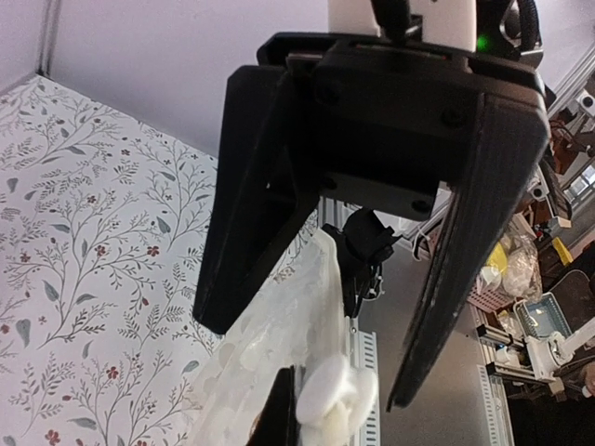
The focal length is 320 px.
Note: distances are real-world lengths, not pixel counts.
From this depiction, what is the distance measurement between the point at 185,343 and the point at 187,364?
0.091 feet

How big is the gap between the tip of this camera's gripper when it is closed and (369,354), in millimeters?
442

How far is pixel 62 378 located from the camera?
0.24 metres

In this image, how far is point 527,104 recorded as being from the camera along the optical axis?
63 millimetres

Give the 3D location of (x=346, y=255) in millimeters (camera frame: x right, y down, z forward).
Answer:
(88, 63, 530)

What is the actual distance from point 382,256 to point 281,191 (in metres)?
0.40

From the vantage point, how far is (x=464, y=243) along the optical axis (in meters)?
0.06

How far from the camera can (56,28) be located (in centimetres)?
47.4

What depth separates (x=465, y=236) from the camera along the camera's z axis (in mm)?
62

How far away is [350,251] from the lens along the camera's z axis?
52.4 centimetres

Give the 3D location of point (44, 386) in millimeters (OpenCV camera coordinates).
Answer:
(-261, 175, 227)

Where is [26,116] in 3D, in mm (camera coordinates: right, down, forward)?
(-487, -186, 413)

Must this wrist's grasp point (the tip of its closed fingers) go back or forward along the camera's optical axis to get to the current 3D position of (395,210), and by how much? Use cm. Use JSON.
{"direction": "forward", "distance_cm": 3.2}

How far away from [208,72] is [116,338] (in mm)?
490

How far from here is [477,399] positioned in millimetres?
532

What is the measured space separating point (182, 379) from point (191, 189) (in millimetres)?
316

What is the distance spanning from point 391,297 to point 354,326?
0.14m

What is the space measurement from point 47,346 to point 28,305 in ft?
0.18

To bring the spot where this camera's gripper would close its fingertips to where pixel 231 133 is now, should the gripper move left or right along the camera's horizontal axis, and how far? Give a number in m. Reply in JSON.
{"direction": "left", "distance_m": 0.018}

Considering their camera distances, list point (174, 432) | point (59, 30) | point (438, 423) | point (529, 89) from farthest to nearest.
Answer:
point (59, 30)
point (438, 423)
point (174, 432)
point (529, 89)

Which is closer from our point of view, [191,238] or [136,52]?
[191,238]

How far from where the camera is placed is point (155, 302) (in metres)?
0.37

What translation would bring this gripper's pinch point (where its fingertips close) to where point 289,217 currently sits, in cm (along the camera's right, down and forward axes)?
(-0.2, -5.2, 2.4)

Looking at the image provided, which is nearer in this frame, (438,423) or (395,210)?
(395,210)

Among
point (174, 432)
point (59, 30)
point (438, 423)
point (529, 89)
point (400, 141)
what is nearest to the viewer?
point (529, 89)

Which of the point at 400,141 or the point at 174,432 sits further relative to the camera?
the point at 174,432

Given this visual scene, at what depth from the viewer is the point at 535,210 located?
3643mm
